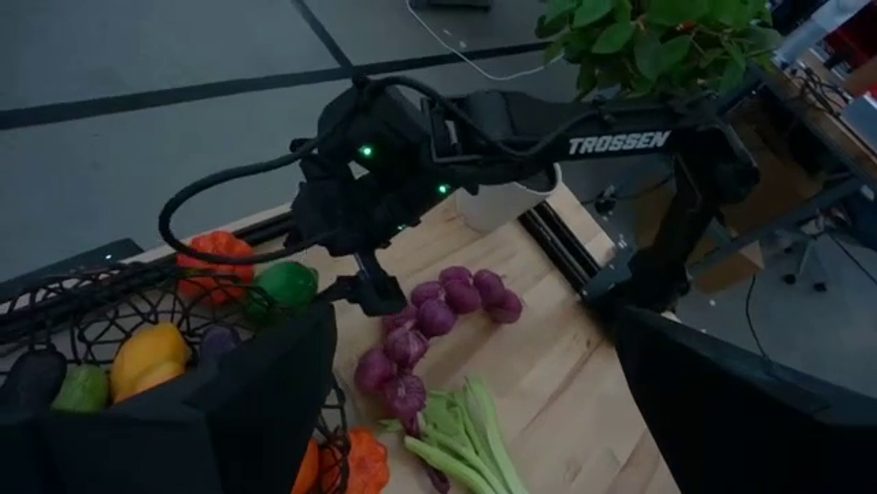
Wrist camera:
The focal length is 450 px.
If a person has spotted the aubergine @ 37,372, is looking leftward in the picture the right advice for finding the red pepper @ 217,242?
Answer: No
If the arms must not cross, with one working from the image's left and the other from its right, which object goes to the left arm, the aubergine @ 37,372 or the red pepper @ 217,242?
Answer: The aubergine
